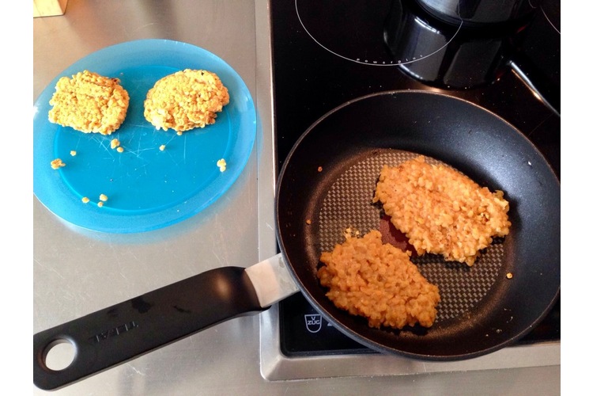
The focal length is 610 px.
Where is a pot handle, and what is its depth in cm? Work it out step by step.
Position in the image: (145, 325)
Endpoints: (33, 367), (277, 260)
Apparent size = √((277 - 33)² + (367 - 260)²) = 266 px
Physical size ≈ 18.5 cm
Distance from the camera = focal length × physical size / apparent size = 610 × 18.5 / 266 = 42.4 cm
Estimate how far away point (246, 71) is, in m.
0.603
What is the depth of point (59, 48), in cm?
61.1
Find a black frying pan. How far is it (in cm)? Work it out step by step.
Position in the image: (345, 202)
Endpoints: (33, 344), (555, 182)
Apparent size = √((555 - 33)² + (344 - 182)²) = 547 px
Physical size ≈ 46.7 cm
Distance from the camera = focal length × physical size / apparent size = 610 × 46.7 / 547 = 52.1 cm
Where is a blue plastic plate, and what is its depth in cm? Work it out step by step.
Position in the image: (141, 160)
Endpoints: (36, 195), (250, 97)
Apparent size = √((250 - 36)² + (195 - 97)²) = 235 px
Physical size ≈ 21.3 cm
Distance from the camera = focal length × physical size / apparent size = 610 × 21.3 / 235 = 55.3 cm
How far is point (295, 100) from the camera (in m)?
0.576
